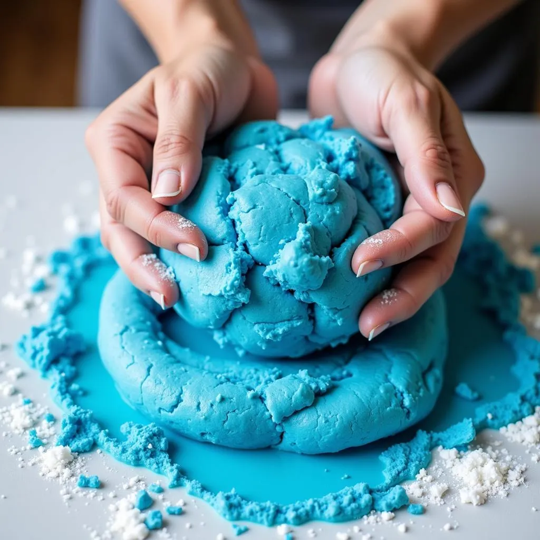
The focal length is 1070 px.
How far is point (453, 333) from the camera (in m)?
0.558
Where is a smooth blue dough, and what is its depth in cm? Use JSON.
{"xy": [266, 389], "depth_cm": 48.1}
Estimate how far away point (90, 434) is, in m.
0.482
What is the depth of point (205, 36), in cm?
56.8
